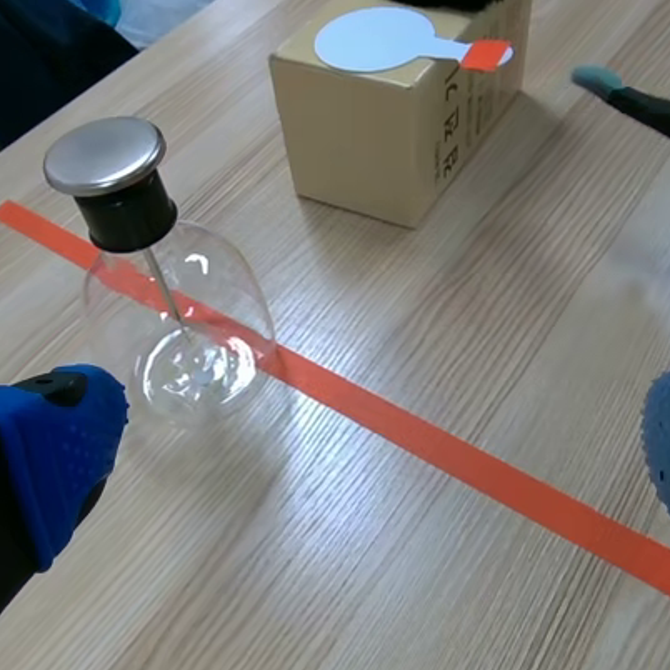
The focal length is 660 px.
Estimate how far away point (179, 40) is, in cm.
61.5
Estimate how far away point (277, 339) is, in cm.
39.2
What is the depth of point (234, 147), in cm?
50.6
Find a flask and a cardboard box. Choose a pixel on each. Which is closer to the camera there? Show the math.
Flask: at (179, 319), depth ≈ 31.3 cm
Cardboard box: at (379, 144), depth ≈ 39.2 cm
Comparison: 31.3 < 39.2
Closer: flask
